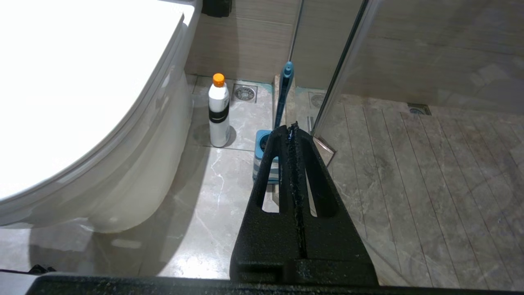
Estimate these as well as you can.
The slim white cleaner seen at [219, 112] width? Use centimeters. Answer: 6.2
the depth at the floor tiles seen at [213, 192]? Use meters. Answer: 0.814
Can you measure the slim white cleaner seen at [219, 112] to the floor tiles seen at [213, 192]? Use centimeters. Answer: 24.5
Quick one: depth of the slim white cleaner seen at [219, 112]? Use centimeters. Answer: 78.5
